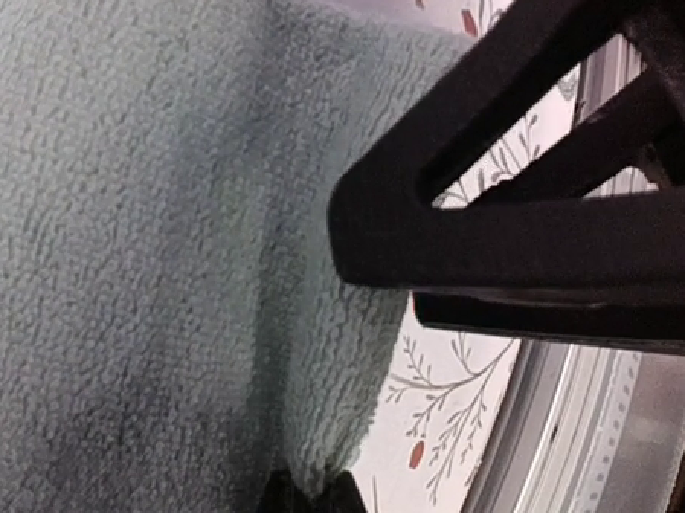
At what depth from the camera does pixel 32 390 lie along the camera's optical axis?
64 mm

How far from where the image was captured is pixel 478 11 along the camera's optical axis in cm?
14.9

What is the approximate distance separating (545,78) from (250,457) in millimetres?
80

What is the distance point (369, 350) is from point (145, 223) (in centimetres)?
4.6

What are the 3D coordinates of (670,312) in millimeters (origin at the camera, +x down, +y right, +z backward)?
(11, 59, -81)

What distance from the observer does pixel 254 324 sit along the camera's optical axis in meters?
0.091

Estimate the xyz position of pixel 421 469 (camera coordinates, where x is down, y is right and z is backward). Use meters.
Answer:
(0.062, 0.024, -0.143)

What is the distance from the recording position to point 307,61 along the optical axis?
0.316ft

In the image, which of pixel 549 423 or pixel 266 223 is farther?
pixel 549 423

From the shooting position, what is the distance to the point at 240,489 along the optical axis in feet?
0.293

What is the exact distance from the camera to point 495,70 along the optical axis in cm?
6.3

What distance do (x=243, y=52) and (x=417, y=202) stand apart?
45 millimetres

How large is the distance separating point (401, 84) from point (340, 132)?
0.65 inches

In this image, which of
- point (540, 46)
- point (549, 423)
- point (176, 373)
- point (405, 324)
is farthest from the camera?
point (549, 423)

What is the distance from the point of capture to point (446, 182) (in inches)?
2.82

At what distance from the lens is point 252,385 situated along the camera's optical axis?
9.1 centimetres

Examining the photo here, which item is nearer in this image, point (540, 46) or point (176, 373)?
point (540, 46)

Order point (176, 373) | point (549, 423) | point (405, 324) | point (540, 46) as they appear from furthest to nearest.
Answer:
point (549, 423), point (405, 324), point (176, 373), point (540, 46)

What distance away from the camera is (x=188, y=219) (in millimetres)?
82

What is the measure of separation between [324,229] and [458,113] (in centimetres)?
3.7

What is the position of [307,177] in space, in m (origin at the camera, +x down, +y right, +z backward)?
(-0.015, -0.006, -0.095)

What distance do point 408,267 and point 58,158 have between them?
0.167ft

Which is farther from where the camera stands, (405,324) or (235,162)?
(405,324)
